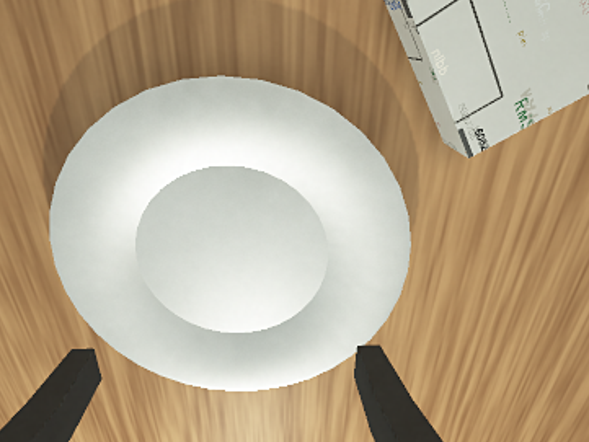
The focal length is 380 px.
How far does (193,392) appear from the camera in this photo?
0.832ft

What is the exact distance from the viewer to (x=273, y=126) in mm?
170

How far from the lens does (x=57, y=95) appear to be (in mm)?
169

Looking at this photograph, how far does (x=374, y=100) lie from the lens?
180 millimetres

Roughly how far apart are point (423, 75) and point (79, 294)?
7.88 inches

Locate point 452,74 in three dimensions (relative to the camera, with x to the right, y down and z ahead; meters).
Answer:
(0.057, -0.053, 0.151)

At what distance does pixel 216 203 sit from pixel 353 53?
9.2 cm

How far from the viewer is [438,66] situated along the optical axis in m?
0.149

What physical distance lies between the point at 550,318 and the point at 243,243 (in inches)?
7.46

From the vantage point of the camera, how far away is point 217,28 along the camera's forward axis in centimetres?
16.3

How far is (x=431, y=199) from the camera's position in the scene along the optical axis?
20.2cm

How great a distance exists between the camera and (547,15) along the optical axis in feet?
0.476

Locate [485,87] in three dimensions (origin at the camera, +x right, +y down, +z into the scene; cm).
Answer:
(7.0, -4.9, 15.4)
